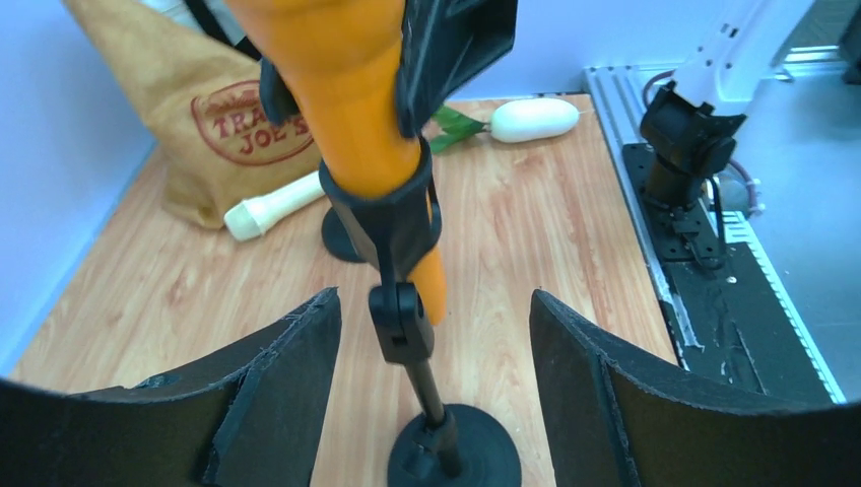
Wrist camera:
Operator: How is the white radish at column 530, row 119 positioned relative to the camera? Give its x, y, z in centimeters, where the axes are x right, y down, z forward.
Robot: (12.9, -18.1, 61.6)
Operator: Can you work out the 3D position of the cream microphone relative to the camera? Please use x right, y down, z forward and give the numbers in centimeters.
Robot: (-22.8, -3.7, 53.7)
